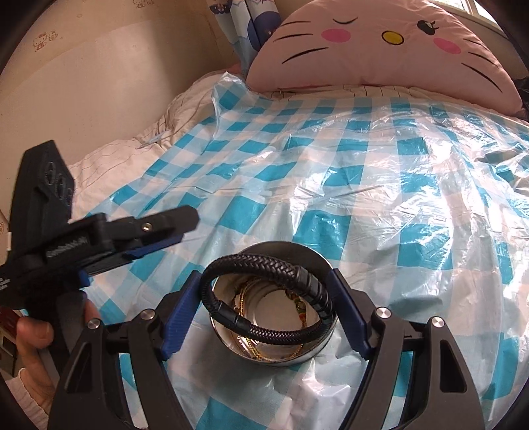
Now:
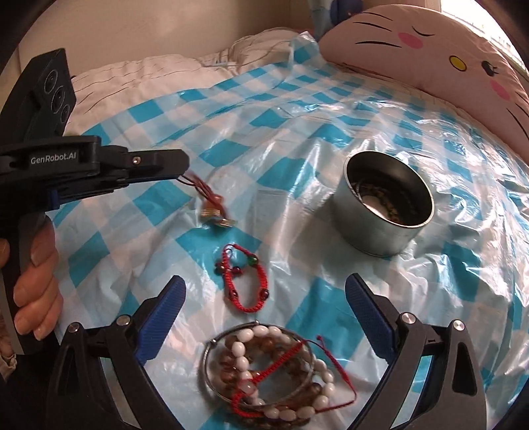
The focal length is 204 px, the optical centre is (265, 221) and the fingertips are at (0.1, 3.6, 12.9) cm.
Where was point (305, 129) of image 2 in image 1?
[215, 213]
